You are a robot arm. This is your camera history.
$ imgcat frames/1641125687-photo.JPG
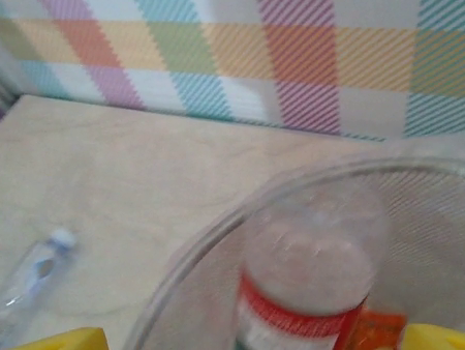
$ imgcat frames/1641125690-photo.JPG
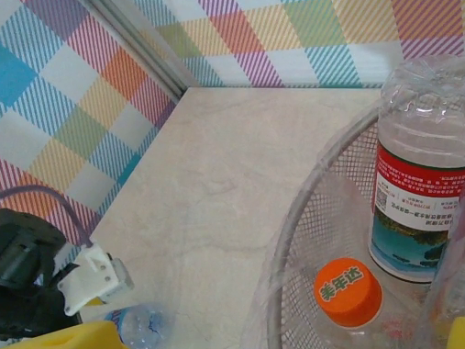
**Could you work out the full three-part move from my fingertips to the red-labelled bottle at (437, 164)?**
7.6 centimetres right / 1.2 centimetres up / 9.6 centimetres forward.

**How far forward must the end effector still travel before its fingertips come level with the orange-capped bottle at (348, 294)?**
6.4 centimetres.

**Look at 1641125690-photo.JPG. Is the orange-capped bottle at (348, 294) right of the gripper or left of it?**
Right.

